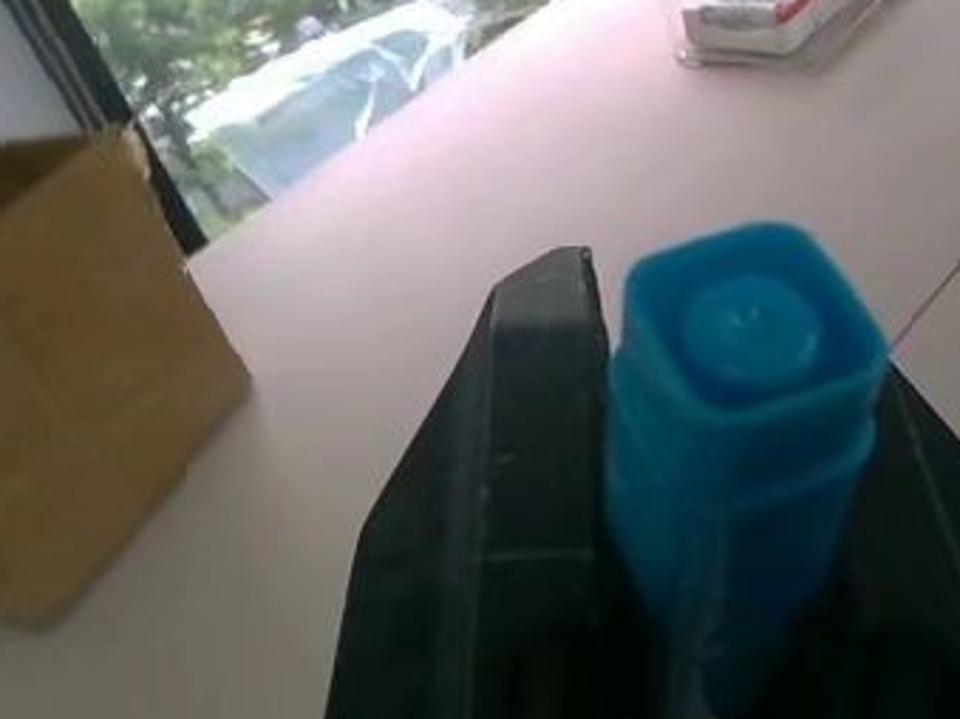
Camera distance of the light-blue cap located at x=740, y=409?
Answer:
Around 5.7 cm
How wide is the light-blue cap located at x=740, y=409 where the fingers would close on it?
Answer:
Around 1.3 cm
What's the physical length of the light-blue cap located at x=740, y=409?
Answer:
Around 2.7 cm
